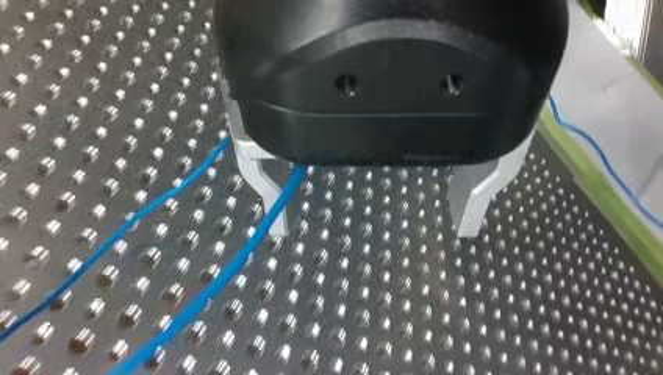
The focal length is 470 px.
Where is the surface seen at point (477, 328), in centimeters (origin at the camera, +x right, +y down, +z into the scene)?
(8.7, 7.8, 29.5)

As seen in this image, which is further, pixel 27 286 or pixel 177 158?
pixel 177 158

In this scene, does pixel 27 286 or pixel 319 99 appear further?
pixel 27 286

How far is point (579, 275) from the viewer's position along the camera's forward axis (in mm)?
375

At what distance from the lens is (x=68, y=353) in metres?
0.185

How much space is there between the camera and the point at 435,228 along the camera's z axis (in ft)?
1.060

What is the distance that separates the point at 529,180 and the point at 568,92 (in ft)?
0.664

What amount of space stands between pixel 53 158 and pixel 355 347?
0.173 metres

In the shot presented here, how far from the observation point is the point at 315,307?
0.811ft

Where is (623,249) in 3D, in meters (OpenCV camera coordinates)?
(0.257, 0.042, 0.428)

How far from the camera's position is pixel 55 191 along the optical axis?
0.215 m

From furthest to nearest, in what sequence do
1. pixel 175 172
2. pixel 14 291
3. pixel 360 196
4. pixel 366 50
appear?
pixel 360 196 > pixel 175 172 > pixel 14 291 > pixel 366 50

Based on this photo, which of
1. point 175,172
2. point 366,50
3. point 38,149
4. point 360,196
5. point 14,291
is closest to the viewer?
point 366,50

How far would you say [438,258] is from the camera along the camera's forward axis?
310 mm

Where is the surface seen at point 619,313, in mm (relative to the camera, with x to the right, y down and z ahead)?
(223, 88, 376)

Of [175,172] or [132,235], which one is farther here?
[175,172]

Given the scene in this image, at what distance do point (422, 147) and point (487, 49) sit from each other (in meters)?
0.023

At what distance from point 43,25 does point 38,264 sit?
139 millimetres

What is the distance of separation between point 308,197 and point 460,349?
0.126m

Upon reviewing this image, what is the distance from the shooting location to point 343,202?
0.296 m

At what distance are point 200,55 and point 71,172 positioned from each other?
11.8 cm

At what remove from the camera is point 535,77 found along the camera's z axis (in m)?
0.078

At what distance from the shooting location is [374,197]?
310mm
